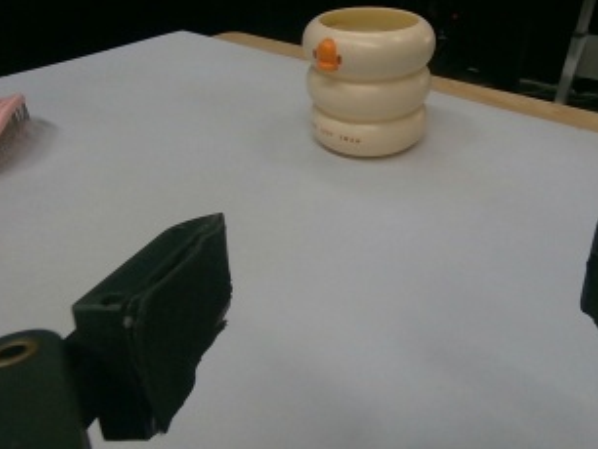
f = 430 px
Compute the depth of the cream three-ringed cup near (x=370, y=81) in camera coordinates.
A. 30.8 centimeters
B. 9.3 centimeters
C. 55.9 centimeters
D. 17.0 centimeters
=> A.
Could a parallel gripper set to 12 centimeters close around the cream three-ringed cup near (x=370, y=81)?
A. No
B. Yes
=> B.
